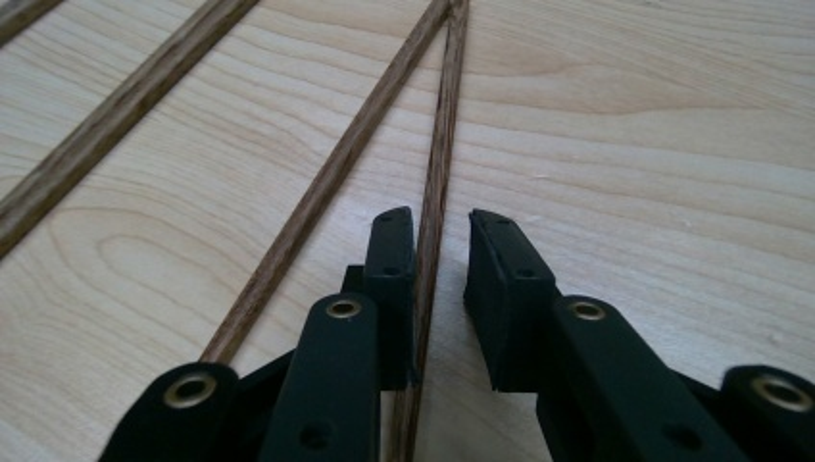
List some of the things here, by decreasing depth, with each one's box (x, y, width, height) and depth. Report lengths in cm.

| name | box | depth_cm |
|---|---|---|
| brown wooden stick | [0, 0, 258, 260] | 14.2 |
| brown wooden stick | [200, 0, 250, 364] | 11.1 |
| brown wooden stick | [390, 0, 79, 462] | 10.0 |

